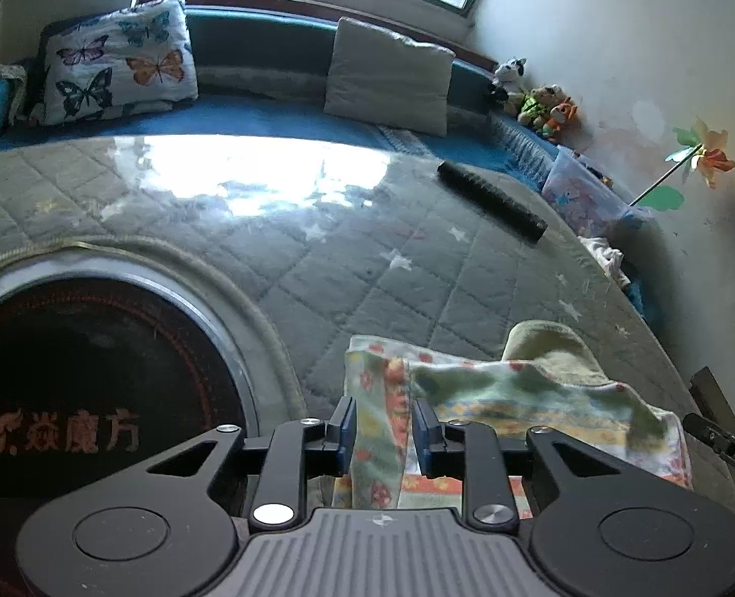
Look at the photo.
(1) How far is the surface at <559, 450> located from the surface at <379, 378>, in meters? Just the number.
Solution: 0.135
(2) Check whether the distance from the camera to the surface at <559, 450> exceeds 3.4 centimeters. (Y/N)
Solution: Y.
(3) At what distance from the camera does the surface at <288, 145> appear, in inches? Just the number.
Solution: 16.8
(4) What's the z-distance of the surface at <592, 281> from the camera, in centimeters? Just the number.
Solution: 43.1
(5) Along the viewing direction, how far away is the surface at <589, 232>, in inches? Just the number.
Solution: 50.5
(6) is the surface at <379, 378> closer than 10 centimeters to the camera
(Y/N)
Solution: N.
